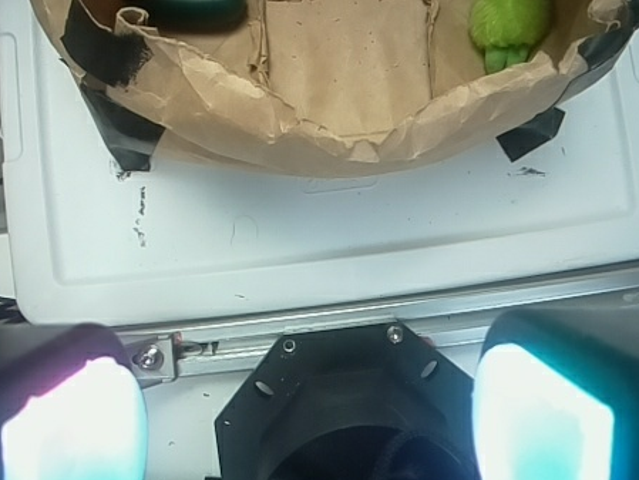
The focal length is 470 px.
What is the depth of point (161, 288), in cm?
28.5
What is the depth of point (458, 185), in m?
0.29
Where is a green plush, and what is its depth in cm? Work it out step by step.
Position in the image: (511, 10)
Edges: (473, 9), (550, 9)
Size in the image = 550 - 473 = 77 px
Real size ≈ 4.2 cm
Depth = focal length × real size / size in the image = 470 × 4.2 / 77 = 25.6 cm
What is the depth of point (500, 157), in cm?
28.7
